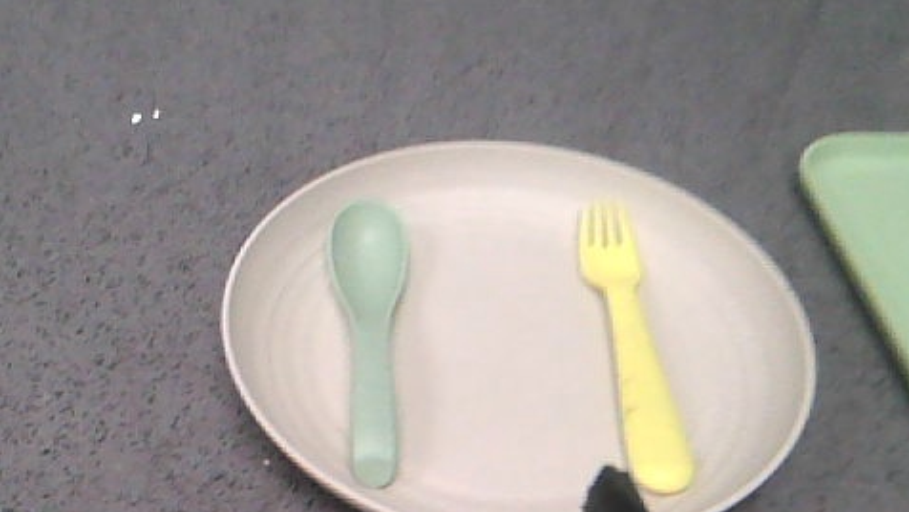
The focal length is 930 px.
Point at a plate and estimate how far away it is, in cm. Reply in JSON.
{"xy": [501, 339], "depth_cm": 39.8}
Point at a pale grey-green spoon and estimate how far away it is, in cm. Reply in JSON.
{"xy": [365, 237], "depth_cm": 41.3}
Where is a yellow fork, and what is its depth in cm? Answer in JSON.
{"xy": [654, 434], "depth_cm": 34.8}
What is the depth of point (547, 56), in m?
0.560
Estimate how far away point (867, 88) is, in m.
0.532
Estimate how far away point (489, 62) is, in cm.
55.5
